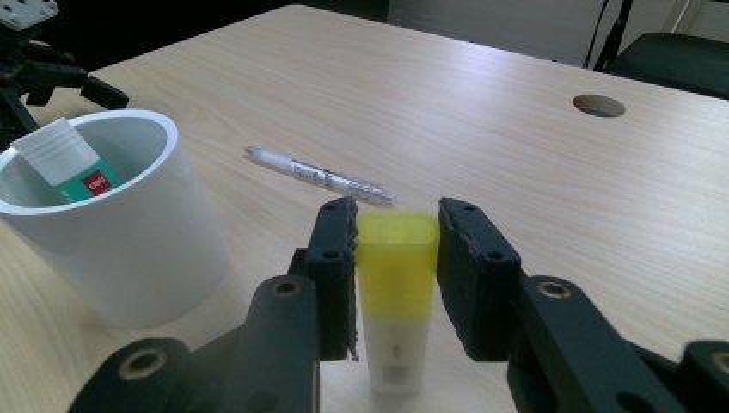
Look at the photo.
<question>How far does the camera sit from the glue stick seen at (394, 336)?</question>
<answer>13.1 cm</answer>
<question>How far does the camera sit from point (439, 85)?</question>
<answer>43.2 cm</answer>
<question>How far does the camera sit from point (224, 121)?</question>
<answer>38.6 cm</answer>
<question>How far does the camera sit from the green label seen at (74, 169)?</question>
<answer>18.6 cm</answer>
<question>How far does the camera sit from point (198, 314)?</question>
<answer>22.1 cm</answer>
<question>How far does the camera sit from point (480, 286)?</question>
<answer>7.4 cm</answer>
